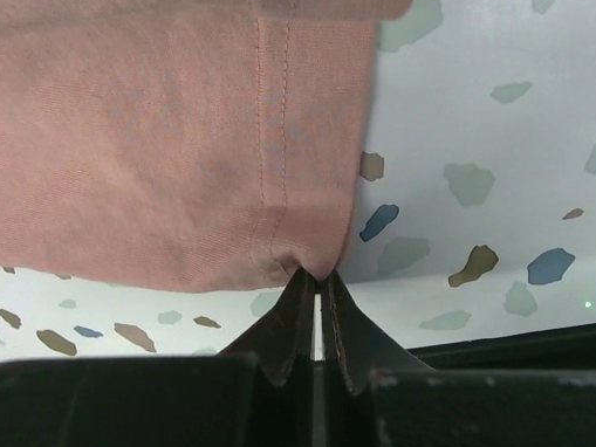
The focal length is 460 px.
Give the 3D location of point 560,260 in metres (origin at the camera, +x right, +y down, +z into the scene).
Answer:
(0.078, 0.011, 0.132)

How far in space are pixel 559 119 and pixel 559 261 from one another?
48mm

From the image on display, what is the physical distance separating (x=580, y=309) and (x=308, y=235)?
9.2 centimetres

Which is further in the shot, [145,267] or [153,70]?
[145,267]

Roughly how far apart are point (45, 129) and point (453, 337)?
0.146m

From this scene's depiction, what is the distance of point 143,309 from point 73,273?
0.097ft

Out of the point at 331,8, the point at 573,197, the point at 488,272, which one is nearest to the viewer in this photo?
the point at 331,8

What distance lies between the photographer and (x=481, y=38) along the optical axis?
97 mm

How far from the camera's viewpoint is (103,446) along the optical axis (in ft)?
0.101

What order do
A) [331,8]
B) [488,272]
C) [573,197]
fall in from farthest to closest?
[488,272] > [573,197] > [331,8]

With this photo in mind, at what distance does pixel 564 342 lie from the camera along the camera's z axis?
0.150m

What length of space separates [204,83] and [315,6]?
0.112ft

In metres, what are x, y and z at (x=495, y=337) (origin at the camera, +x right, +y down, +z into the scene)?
(0.070, 0.040, 0.159)

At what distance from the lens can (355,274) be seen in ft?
0.490

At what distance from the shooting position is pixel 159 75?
4.58 inches

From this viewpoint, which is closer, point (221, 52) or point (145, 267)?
point (221, 52)

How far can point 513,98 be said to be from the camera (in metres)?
0.104

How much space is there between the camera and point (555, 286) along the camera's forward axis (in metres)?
0.139

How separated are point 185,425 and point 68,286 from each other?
0.167 m

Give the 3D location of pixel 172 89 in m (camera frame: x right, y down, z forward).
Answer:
(-0.032, -0.034, 0.118)

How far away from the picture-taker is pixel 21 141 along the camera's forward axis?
5.27 inches

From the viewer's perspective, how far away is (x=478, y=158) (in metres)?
0.115

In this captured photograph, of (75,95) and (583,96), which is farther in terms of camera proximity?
(75,95)
